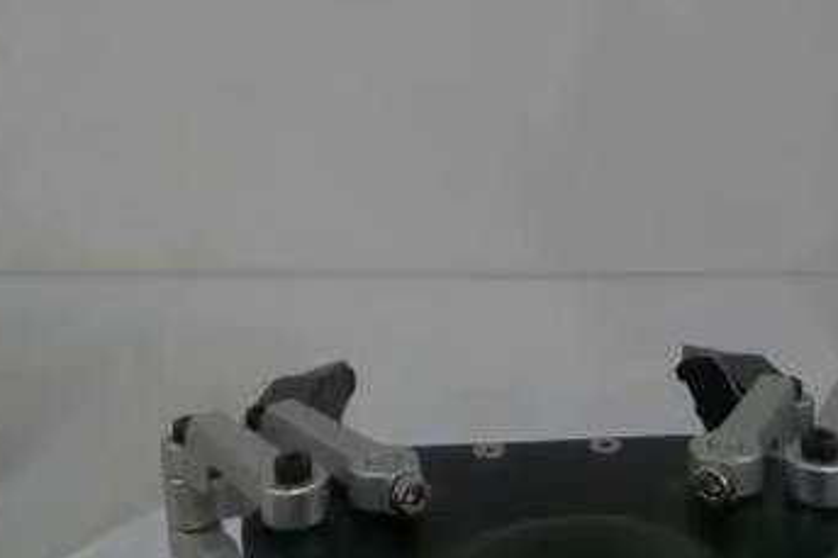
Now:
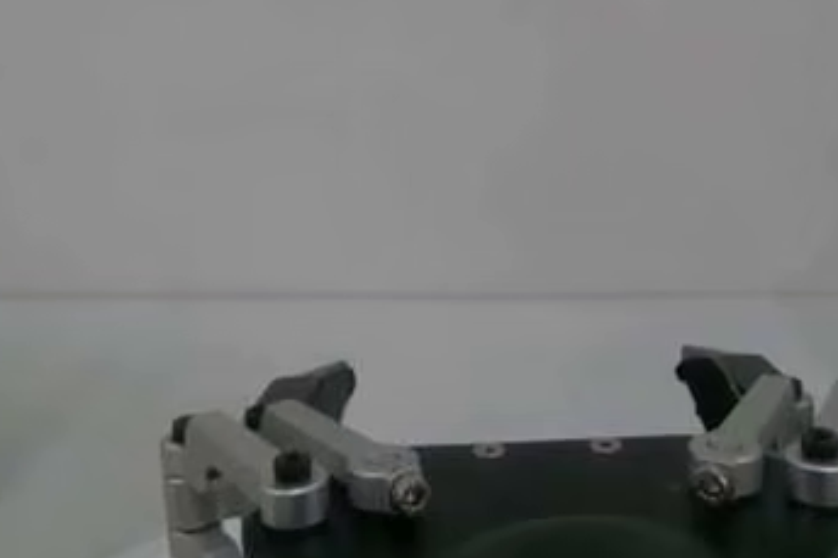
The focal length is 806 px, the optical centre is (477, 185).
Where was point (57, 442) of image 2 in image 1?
[76, 413]
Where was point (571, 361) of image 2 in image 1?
[586, 339]
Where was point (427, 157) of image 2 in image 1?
[442, 137]
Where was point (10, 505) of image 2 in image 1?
[32, 473]
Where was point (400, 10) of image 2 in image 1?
out of view
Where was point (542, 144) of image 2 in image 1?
[556, 125]
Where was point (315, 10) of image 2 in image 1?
out of view
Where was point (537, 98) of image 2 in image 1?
[552, 78]
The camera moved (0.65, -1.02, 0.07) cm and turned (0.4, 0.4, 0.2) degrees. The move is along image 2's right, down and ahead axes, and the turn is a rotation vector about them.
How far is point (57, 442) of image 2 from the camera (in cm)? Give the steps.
In image 1: (76, 413)
Lens distortion: small
With the camera's turn undone = (76, 413) rotated by (-0.4, -0.4, -0.2) degrees = (69, 421)
Shift in y = 421 - 442 = -21 px
Pixels from centre = 421 - 185 = 236 px
Depth = (focal length * move down - pixels from centre * move ahead) / shift = (806 * (-1.02) - 236 * 0.07) / (-21) = (-822.12 - 16.52) / (-21) = -838.64 / (-21) = 39.9 cm
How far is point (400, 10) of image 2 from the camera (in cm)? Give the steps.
In image 1: out of view, so can't triangulate
Depth: about 53.7 cm
